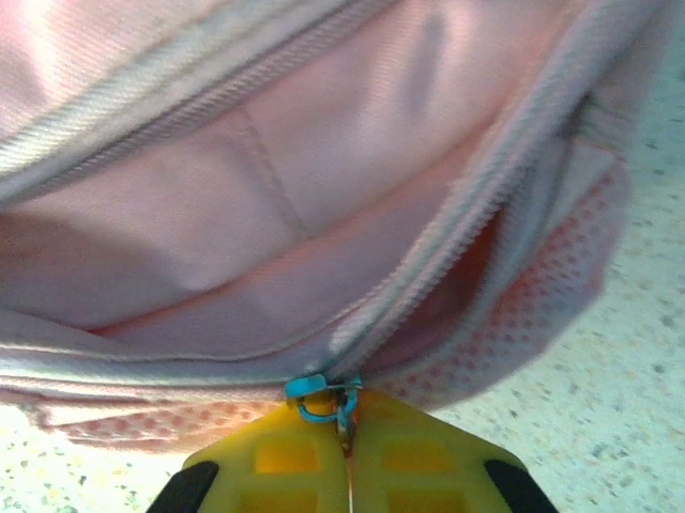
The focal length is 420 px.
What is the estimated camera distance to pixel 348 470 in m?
0.062

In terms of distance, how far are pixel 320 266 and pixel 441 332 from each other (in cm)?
4.0

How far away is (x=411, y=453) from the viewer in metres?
0.071

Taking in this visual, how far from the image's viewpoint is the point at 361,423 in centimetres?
7.5

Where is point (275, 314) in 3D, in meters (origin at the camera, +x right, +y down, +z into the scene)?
(-0.016, 0.012, 0.097)

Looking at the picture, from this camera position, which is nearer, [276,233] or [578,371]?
[276,233]

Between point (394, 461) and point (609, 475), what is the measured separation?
127 mm

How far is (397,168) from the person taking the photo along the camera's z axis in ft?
0.324

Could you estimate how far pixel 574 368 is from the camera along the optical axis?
147mm

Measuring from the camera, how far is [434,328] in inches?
4.50

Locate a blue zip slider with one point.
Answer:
(322, 394)

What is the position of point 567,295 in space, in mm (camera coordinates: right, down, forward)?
(64, 10, 120)

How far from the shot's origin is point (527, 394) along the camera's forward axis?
14.7 centimetres

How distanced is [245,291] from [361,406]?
37mm

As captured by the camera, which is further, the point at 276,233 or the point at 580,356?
the point at 580,356

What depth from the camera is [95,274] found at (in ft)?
0.295

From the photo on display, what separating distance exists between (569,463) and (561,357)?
0.039m

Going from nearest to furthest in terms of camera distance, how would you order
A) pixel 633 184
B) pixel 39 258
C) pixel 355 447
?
1. pixel 355 447
2. pixel 39 258
3. pixel 633 184
